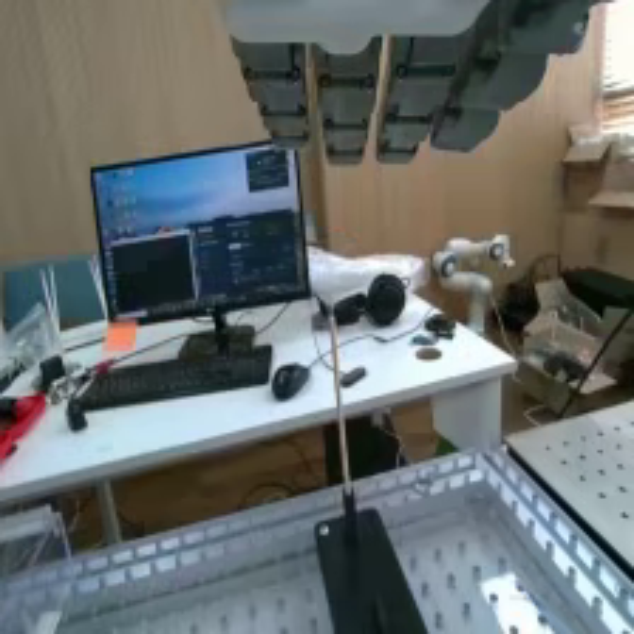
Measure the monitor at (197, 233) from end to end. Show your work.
Physical span ≈ 53.5 cm
Endpoints: (99, 248), (301, 219)
Span in pixels = √((301 - 99)² + (248 - 219)²) = 204 px
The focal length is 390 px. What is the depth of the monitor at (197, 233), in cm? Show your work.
Depth = focal length · physical span / span in pixels = 390 · 53.5 / 204 = 102.3 cm
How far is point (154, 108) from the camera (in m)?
2.379
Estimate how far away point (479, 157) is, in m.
2.727
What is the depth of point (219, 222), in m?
1.016
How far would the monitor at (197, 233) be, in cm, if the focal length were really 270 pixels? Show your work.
Depth = focal length · physical span / span in pixels = 270 · 53.5 / 204 = 70.8 cm
